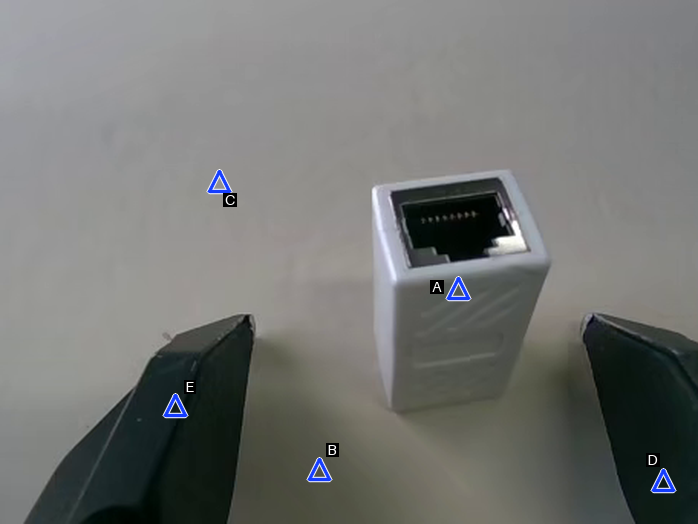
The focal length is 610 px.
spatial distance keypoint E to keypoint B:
34mm.
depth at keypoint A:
79mm.
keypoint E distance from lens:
67mm.
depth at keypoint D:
73mm.
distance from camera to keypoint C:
132mm.
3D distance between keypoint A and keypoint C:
70mm.
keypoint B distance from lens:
93mm.
